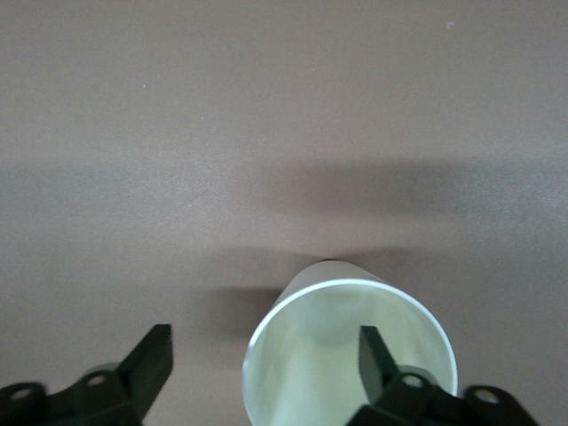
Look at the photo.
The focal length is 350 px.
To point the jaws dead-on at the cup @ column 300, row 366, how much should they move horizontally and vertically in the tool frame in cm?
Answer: 1.8 cm right, then 1.9 cm down
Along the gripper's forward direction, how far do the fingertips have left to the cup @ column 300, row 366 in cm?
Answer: 1.8 cm
